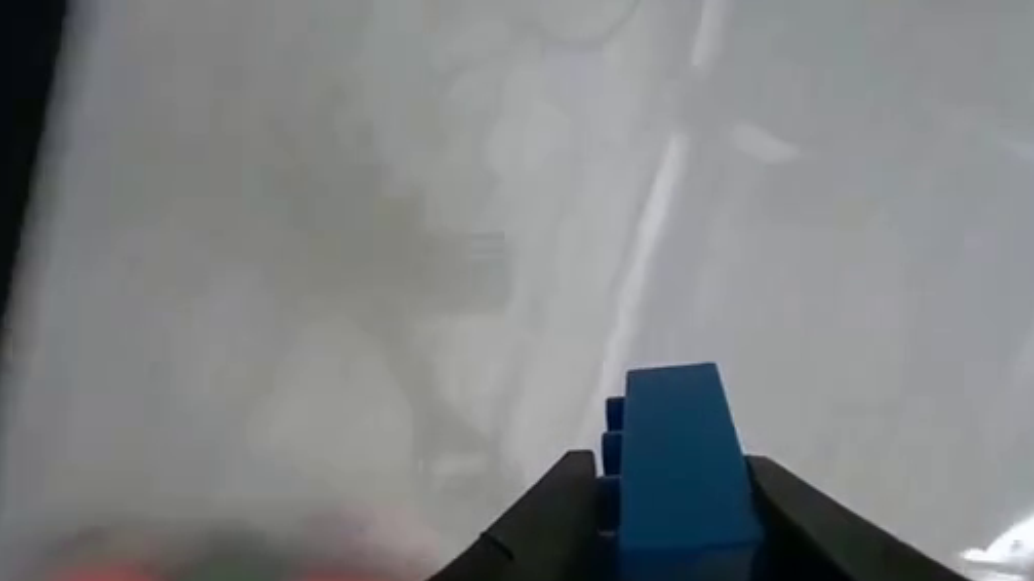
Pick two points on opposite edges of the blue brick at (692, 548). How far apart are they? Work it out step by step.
Actual size ~ 1.7 cm
Endpoints: (616, 553), (759, 544)
Apparent size = sqrt((759 - 616)**2 + (553 - 544)**2) = 143 px
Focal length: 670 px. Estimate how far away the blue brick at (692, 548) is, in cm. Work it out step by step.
Distance from the camera = focal length * actual size / apparent size = 670 * 1.7 / 143 = 8.0 cm
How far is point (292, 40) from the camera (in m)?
0.23
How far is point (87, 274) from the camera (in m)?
0.23
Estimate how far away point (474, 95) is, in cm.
25.0
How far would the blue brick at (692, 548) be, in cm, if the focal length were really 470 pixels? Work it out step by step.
Distance from the camera = focal length * actual size / apparent size = 470 * 1.7 / 143 = 5.6 cm
